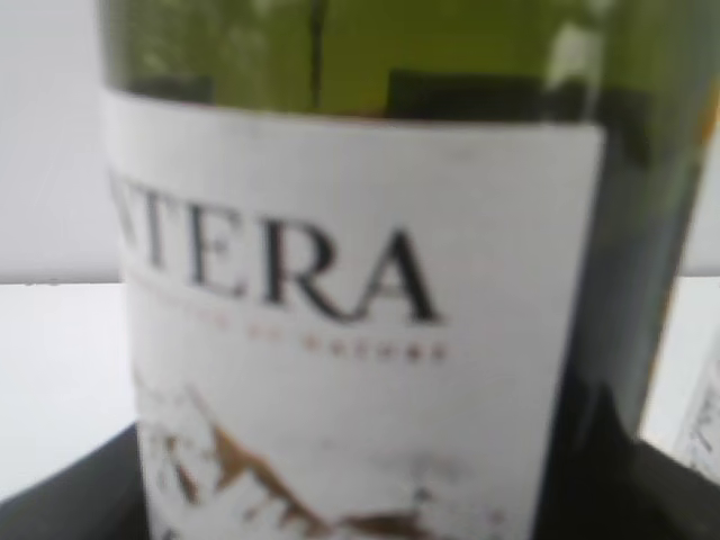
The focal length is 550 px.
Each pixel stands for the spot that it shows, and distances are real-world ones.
- Let me check the distance from pixel (7, 182) to pixel (606, 483).
- 27.3 centimeters
- In terms of distance from the camera, does pixel (7, 182) exceed pixel (81, 430)?
- yes
- Is pixel (662, 483) more than 3 centimeters from where the picture was taken?
- yes
- how far away is pixel (79, 115) from the camera in this shot
- 24.9 centimeters
